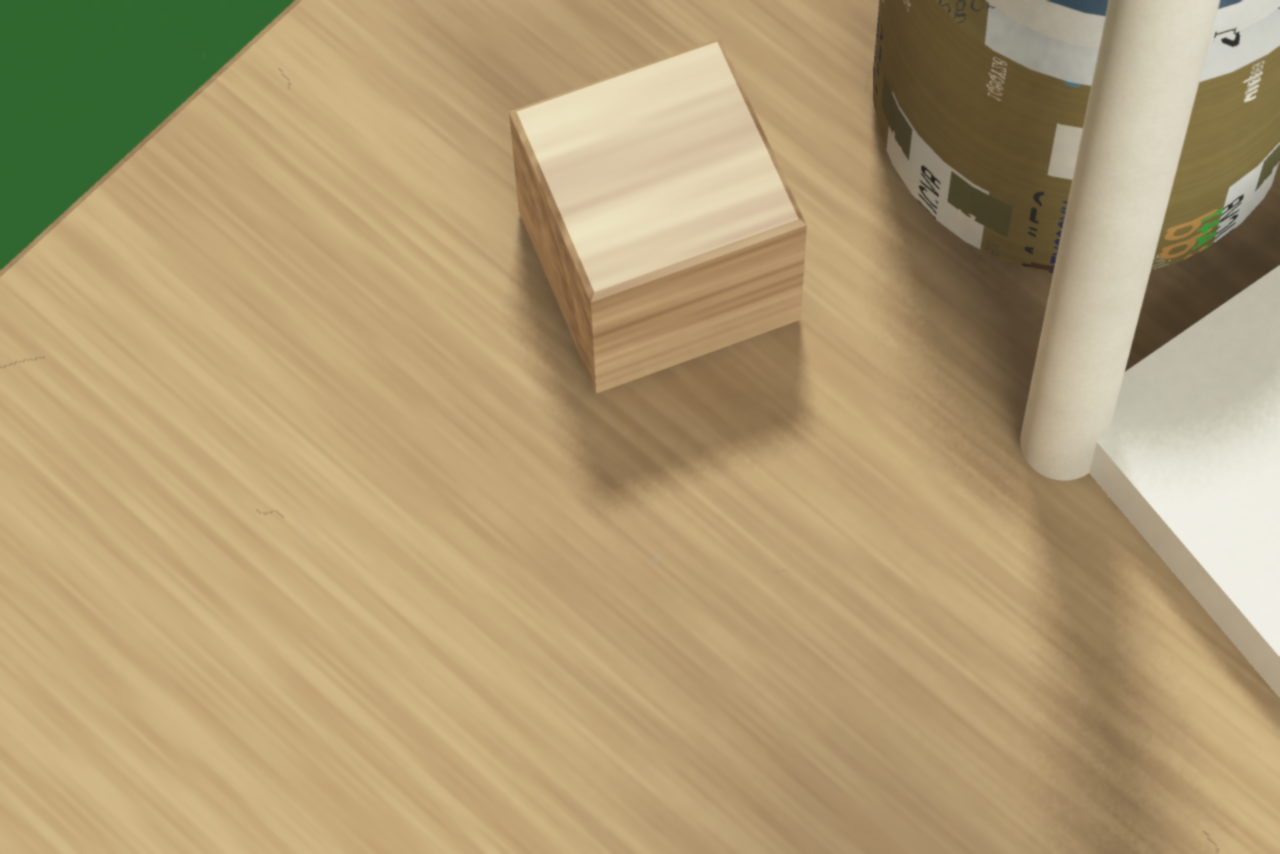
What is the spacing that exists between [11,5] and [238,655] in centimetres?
106.5

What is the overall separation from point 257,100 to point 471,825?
15.6 centimetres

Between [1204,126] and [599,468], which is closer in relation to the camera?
[1204,126]

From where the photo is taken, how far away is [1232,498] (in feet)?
2.185

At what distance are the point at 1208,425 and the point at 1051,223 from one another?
47 mm

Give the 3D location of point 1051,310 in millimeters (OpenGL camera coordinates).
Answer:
(71, 20, -630)

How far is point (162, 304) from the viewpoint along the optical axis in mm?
702

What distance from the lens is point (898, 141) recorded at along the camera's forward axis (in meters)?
0.695

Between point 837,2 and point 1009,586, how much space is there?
0.421 ft

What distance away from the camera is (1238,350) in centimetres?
67.8

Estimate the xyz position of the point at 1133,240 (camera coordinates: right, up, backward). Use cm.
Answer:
(8.0, 3.0, -59.3)

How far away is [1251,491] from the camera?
2.186 ft

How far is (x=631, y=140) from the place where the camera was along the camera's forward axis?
0.668 metres

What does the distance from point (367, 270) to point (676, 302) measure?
0.069m

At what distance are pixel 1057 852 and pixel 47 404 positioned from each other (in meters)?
0.208

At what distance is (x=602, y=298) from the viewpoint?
656mm

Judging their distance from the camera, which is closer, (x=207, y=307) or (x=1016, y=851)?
(x=1016, y=851)

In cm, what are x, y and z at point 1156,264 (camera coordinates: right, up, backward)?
(9.8, 3.1, -69.4)

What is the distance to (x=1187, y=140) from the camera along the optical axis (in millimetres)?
648

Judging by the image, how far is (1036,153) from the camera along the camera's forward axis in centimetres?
65.5
